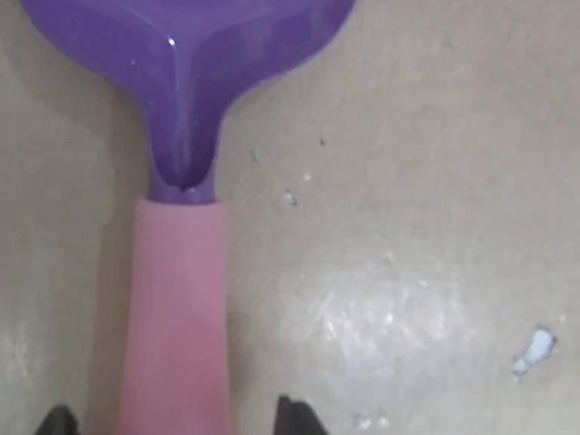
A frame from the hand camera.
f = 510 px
[INFO] sensor-to-pixel (63, 399) distance: 10.5cm.
[INFO] Distance (pixel (473, 4), pixel (530, 338)): 6.7cm.
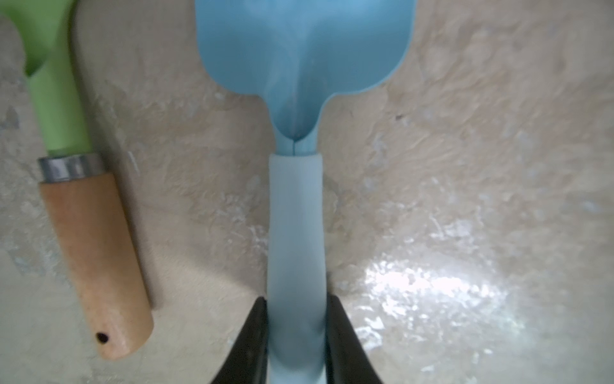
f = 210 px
[INFO] sensor-to-green rake at (90, 239) distance: 8.5cm.
[INFO] Distance (the green rake at (90, 239), pixel (231, 62)): 8.4cm.
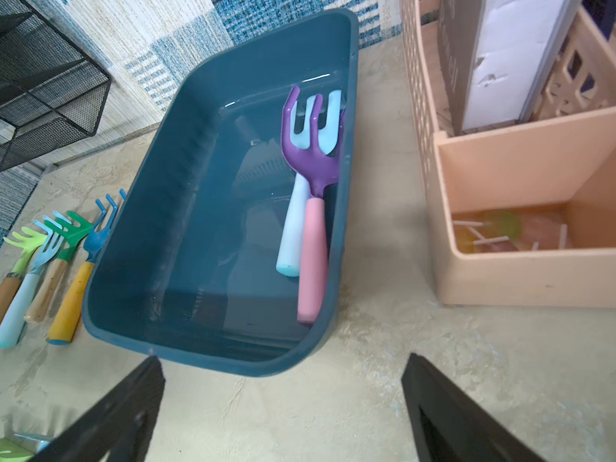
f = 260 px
[INFO] sensor-to-pixel (342, 326) distance: 22.0cm.
[INFO] Distance (pixel (342, 326), the light blue rake at (293, 228)): 9.1cm.
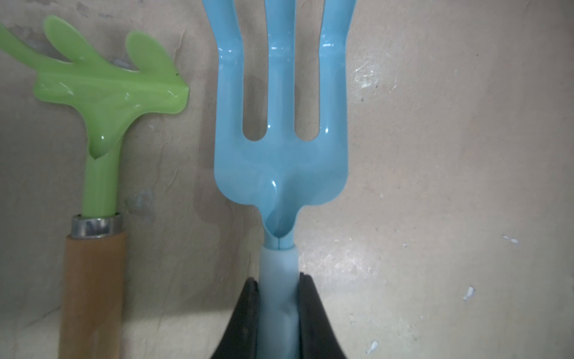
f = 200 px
[INFO] sensor-to-green rake at (102, 93) distance: 10.0cm.
[INFO] Distance (the green rake at (102, 93), pixel (339, 94)): 11.9cm.
